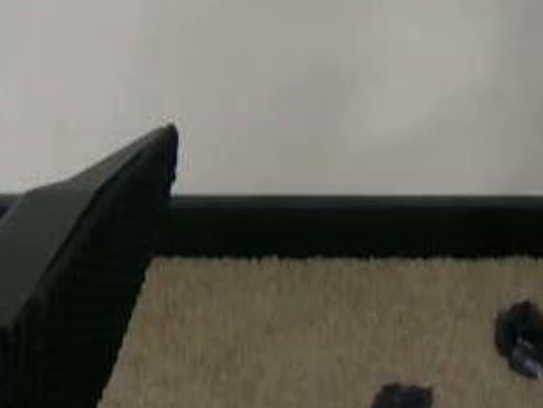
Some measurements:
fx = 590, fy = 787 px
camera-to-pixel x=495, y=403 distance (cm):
42.3
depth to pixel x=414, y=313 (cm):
47.6
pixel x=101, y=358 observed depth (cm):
10.1
